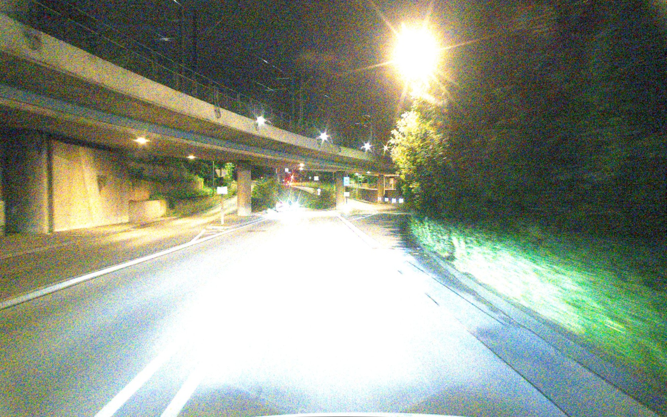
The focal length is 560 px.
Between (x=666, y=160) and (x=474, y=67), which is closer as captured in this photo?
(x=666, y=160)

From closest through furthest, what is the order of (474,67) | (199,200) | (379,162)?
(474,67)
(199,200)
(379,162)

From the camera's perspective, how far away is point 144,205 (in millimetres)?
45485

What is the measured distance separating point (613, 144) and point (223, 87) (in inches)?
1244

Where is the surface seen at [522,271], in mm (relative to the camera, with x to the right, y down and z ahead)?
(2764, 948, 8463)

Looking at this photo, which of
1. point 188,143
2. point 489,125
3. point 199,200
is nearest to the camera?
point 489,125

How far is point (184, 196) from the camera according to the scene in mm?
62031

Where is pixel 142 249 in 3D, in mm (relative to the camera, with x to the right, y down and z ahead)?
(-6646, 1430, 18961)

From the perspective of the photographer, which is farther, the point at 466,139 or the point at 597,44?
the point at 466,139

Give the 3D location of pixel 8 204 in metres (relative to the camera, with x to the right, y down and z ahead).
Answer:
(-15.65, -0.05, 26.58)

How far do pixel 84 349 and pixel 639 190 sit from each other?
6099 mm

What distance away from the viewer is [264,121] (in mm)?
42737

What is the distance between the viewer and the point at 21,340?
6287 mm

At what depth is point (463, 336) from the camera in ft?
21.9

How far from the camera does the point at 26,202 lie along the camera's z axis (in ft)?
85.5

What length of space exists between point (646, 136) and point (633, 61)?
753 mm

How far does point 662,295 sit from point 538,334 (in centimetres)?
149

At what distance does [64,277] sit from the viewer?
11.7 m

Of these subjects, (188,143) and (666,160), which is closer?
(666,160)

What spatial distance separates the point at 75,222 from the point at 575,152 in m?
28.6

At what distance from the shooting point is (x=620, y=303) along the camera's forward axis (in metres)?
5.88

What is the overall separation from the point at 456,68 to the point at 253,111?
30247mm

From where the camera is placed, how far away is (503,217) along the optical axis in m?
12.1
